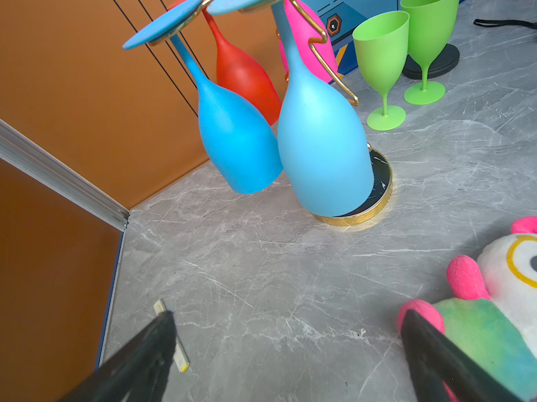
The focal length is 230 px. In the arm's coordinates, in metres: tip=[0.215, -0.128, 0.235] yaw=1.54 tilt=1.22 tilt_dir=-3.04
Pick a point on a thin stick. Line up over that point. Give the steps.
Thin stick: at (182, 359)
Where the gripper would land: (359, 380)
Offset right in the image ≈ -0.243 m
Offset up in the image ≈ 0.032 m
Image right, in the arm's axes = (cos(yaw), sin(yaw)) = (cos(1.54), sin(1.54)) = (0.031, 1.000)
Image up, in the arm's axes = (-sin(yaw), cos(yaw)) = (-1.000, 0.031)
Move = offset right * image right + offset up * image up = -0.243 * (0.031, 1.000) + 0.032 * (-1.000, 0.031) = (-0.040, -0.242) m
New position = tip + move = (0.215, -0.128) + (-0.040, -0.242) = (0.175, -0.370) m
Length of the move = sqrt((-0.040)^2 + (-0.242)^2) = 0.245 m
Already lined up (within 0.02 m)? 0.245 >= 0.02, so no
